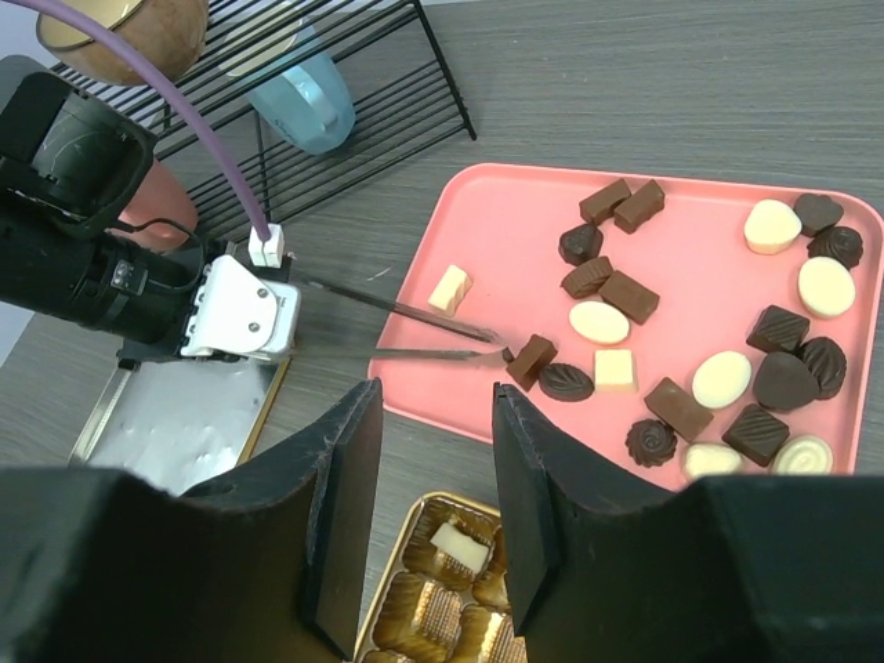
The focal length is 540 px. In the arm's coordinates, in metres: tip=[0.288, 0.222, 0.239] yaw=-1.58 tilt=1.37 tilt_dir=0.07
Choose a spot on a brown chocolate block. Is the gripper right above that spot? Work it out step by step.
Brown chocolate block: at (531, 362)
Spot straight below the gripper: (567, 514)
Gap right in the picture ≈ -0.011 m
Gap up in the picture ≈ 0.094 m
Picture right, in the arm's axes = (cos(yaw), sin(yaw)) = (cos(-1.58), sin(-1.58)) = (-0.009, -1.000)
Picture up, in the arm's axes = (-sin(yaw), cos(yaw)) = (1.000, -0.009)
Move = gap right * picture right + gap up * picture up = -0.011 * (-0.009, -1.000) + 0.094 * (1.000, -0.009) = (0.094, 0.010) m
Target = tip + move = (0.288, 0.222) + (0.094, 0.010) = (0.382, 0.232) m
Distance to move = sqrt(0.094^2 + 0.010^2) = 0.095 m
Lined up (within 0.02 m)? 0.095 >= 0.02, so no
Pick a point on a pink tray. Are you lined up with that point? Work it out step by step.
Pink tray: at (691, 276)
Spot straight below the gripper: (567, 514)
Gap right in the picture ≈ 0.099 m
Gap up in the picture ≈ 0.148 m
Picture right, in the arm's axes = (cos(yaw), sin(yaw)) = (cos(-1.58), sin(-1.58)) = (-0.009, -1.000)
Picture up, in the arm's axes = (-sin(yaw), cos(yaw)) = (1.000, -0.009)
Move = gap right * picture right + gap up * picture up = 0.099 * (-0.009, -1.000) + 0.148 * (1.000, -0.009) = (0.147, -0.100) m
Target = tip + move = (0.288, 0.222) + (0.147, -0.100) = (0.435, 0.122) m
Distance to move = sqrt(0.147^2 + (-0.100)^2) = 0.178 m
Lined up (within 0.02 m)? 0.178 >= 0.02, so no
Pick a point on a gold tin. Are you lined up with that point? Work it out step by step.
Gold tin: at (415, 608)
Spot straight below the gripper: (567, 514)
Gap right in the picture ≈ -0.091 m
Gap up in the picture ≈ -0.052 m
Picture right, in the arm's axes = (cos(yaw), sin(yaw)) = (cos(-1.58), sin(-1.58)) = (-0.009, -1.000)
Picture up, in the arm's axes = (-sin(yaw), cos(yaw)) = (1.000, -0.009)
Move = gap right * picture right + gap up * picture up = -0.091 * (-0.009, -1.000) + (-0.052) * (1.000, -0.009) = (-0.051, 0.091) m
Target = tip + move = (0.288, 0.222) + (-0.051, 0.091) = (0.237, 0.313) m
Distance to move = sqrt((-0.051)^2 + 0.091^2) = 0.104 m
Lined up (within 0.02 m)? 0.104 >= 0.02, so no
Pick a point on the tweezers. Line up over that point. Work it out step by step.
Tweezers: at (401, 311)
Spot straight below the gripper: (567, 514)
Gap right in the picture ≈ -0.107 m
Gap up in the picture ≈ 0.151 m
Picture right, in the arm's axes = (cos(yaw), sin(yaw)) = (cos(-1.58), sin(-1.58)) = (-0.009, -1.000)
Picture up, in the arm's axes = (-sin(yaw), cos(yaw)) = (1.000, -0.009)
Move = gap right * picture right + gap up * picture up = -0.107 * (-0.009, -1.000) + 0.151 * (1.000, -0.009) = (0.152, 0.106) m
Target = tip + move = (0.288, 0.222) + (0.152, 0.106) = (0.440, 0.328) m
Distance to move = sqrt(0.152^2 + 0.106^2) = 0.185 m
Already lined up (within 0.02 m)? 0.185 >= 0.02, so no
